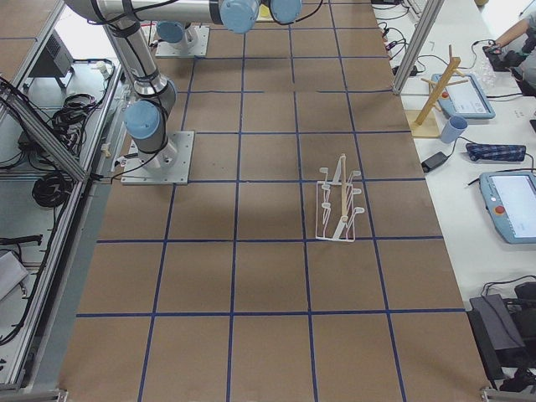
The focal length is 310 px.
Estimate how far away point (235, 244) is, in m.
1.05
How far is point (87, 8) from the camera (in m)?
0.69
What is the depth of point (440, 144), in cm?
135.5
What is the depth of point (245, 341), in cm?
90.9
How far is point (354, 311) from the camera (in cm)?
94.7
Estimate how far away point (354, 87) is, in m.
1.44
